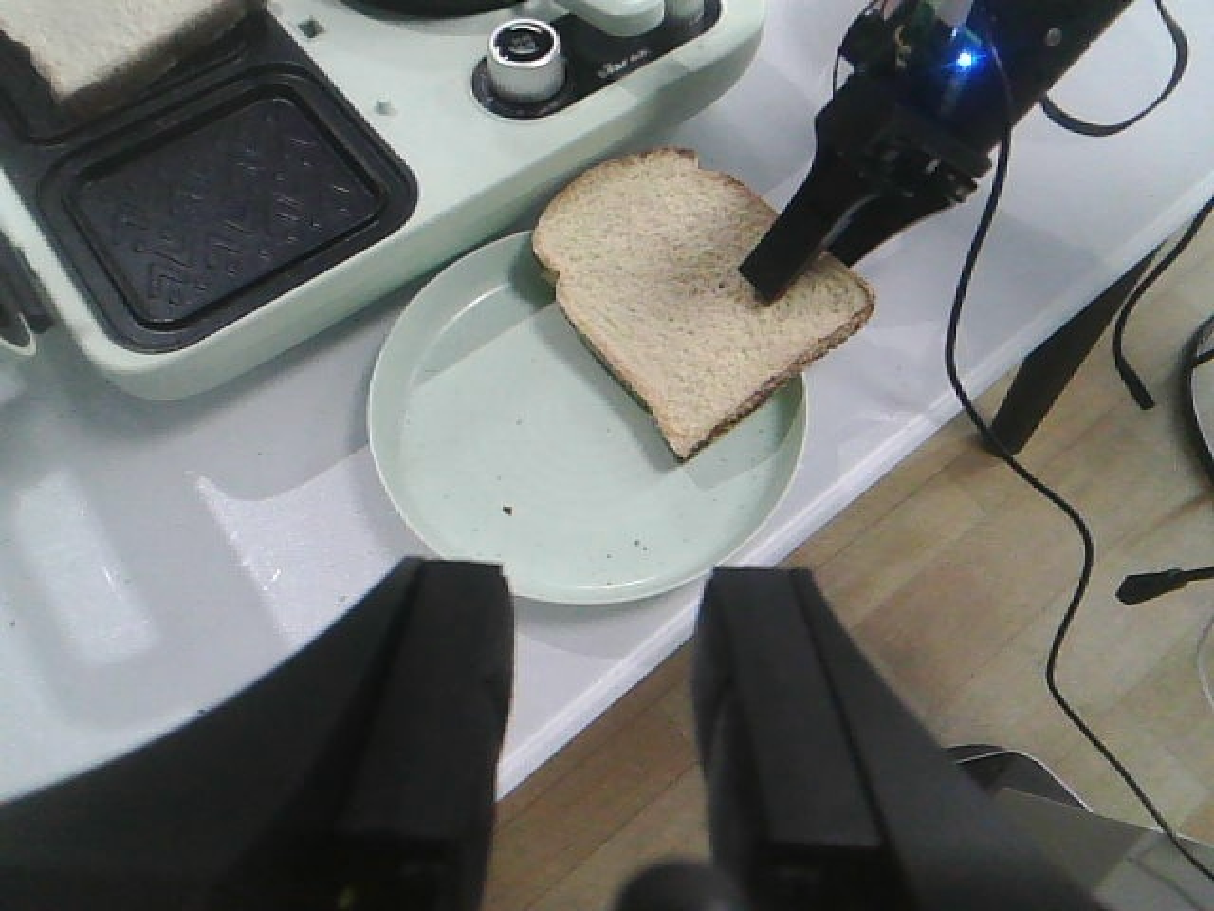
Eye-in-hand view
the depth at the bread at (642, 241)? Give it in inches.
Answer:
Roughly 16.6 inches.
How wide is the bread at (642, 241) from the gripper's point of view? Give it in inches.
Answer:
The bread at (642, 241): about 4.1 inches.
